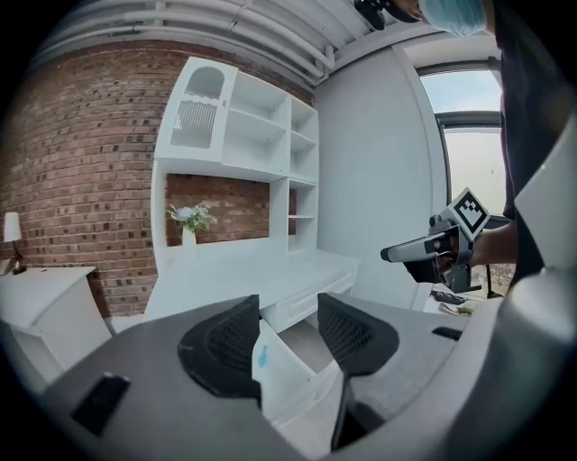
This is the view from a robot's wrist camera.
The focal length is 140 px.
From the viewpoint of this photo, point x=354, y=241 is 43 inches away.
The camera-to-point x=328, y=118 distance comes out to 46 inches.
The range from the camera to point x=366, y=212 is 40 inches.
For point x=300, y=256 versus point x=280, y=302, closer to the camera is point x=280, y=302.
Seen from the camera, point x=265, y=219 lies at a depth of 43 inches.
